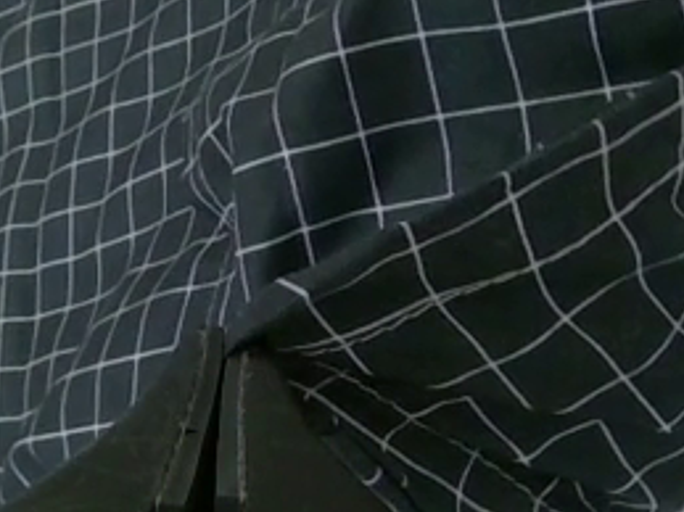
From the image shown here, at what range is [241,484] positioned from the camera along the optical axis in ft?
0.287

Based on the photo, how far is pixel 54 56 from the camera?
0.494m

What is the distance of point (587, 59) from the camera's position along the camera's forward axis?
23.0cm

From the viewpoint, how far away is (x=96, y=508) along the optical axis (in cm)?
8.2

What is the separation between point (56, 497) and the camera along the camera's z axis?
0.085 m

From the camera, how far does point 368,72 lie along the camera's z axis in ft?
0.749

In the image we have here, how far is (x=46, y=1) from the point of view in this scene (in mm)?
506

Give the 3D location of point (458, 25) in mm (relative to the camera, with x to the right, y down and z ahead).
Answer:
(26, -52, 232)

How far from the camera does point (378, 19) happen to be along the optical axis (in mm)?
231

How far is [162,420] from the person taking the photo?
0.342ft
